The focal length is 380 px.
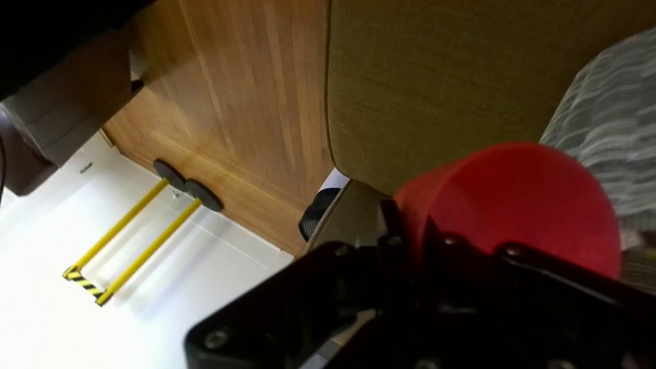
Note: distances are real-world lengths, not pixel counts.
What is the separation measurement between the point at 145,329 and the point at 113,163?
157.1cm

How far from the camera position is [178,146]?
8.455 ft

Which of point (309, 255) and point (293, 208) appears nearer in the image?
point (309, 255)

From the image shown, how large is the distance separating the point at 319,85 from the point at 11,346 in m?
3.07

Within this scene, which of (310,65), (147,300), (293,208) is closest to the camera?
(310,65)

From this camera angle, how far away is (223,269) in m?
3.10

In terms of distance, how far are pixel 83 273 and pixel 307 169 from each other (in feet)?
7.63

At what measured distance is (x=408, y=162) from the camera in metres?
0.66

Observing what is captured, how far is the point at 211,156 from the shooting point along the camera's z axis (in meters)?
2.40

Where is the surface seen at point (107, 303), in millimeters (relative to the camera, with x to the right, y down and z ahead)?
(-1732, 912, 2933)

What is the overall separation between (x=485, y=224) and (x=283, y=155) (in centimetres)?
175.8

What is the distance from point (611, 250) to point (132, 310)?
334.9 cm

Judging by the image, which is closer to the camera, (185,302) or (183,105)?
(183,105)

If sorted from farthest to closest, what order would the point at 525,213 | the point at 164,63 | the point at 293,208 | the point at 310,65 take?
the point at 293,208 > the point at 164,63 > the point at 310,65 > the point at 525,213

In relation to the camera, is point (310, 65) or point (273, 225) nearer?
point (310, 65)

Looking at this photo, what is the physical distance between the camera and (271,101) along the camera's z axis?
1635mm

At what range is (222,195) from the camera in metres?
2.83

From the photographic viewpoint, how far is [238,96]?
1743mm

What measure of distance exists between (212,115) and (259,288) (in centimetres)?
203.6

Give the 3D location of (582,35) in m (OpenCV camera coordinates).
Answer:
(0.259, -0.155, 0.386)

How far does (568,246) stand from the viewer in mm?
180

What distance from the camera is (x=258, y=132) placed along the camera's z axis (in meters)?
1.89

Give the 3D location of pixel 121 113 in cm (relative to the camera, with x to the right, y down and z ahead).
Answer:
(-149.1, -52.1, 269.3)
